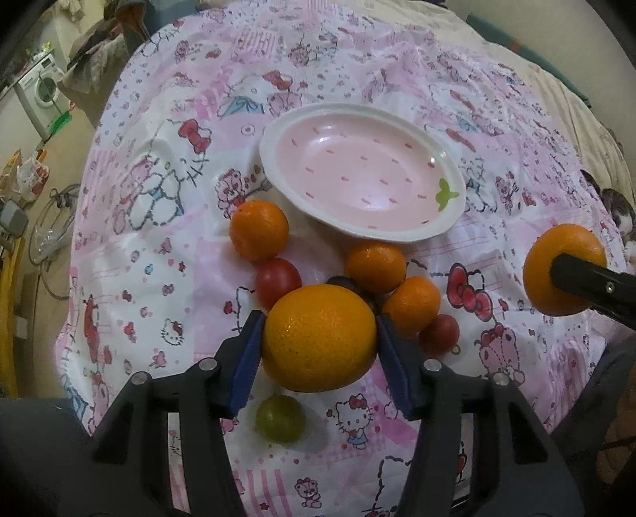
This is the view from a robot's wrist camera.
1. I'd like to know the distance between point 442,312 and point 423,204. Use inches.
4.0 inches
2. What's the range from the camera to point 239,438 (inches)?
4.6 inches
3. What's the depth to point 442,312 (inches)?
6.9 inches
